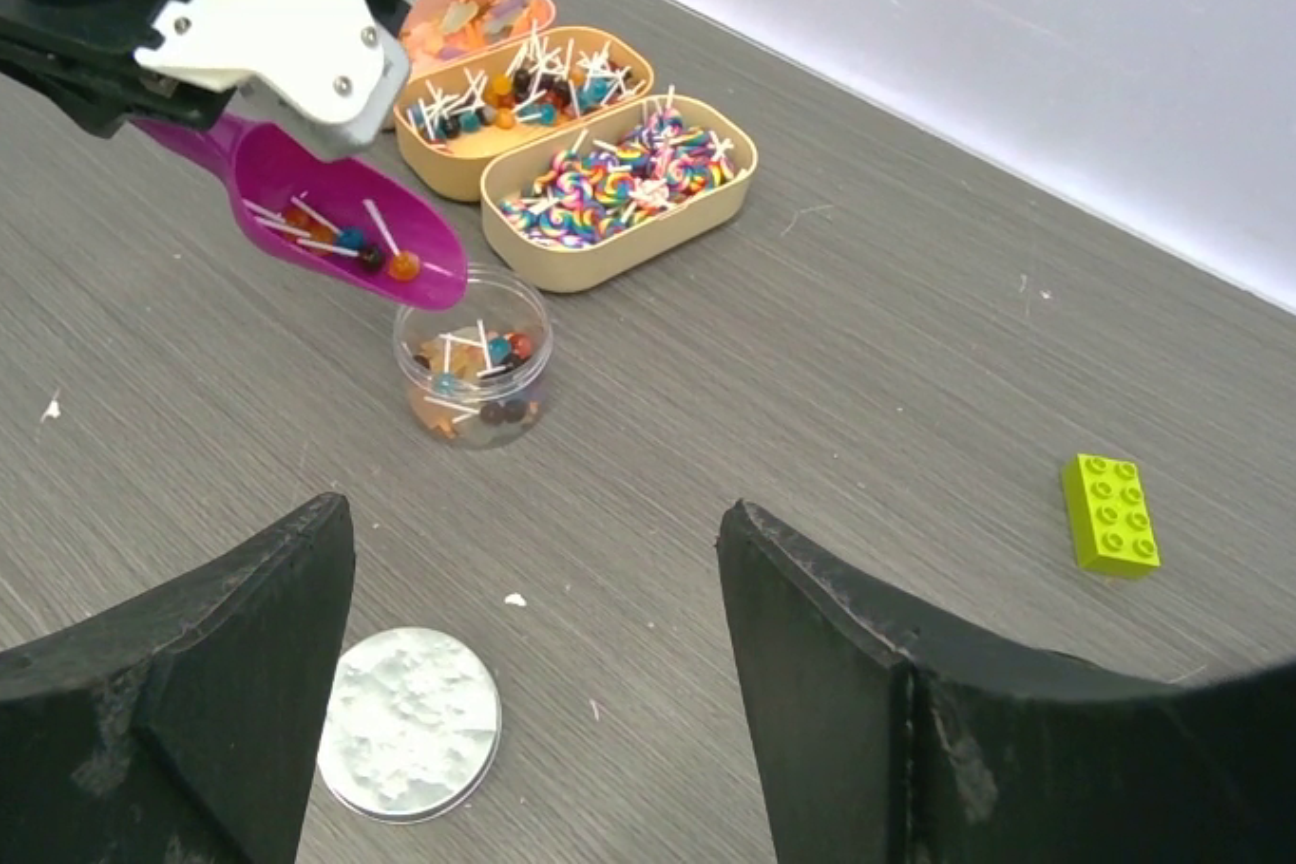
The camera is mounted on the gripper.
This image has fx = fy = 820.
<question>The yellow-green toy brick length, in centimeters?</question>
<answer>6.8</answer>
<question>What gripper opening do I need for the yellow-green toy brick, in centimeters?</question>
<answer>4.1</answer>
<question>How far is the yellow-green toy brick from me, looking through this camera, in centimeters?</question>
<answer>43.4</answer>
<question>Any idea how far the yellow-green toy brick located at (1110, 515) is from the white round lid located at (407, 722), in centimeters?</question>
<answer>37.8</answer>
<question>Check which of the magenta scoop and the candies is farther from the camera.</question>
<answer>candies</answer>
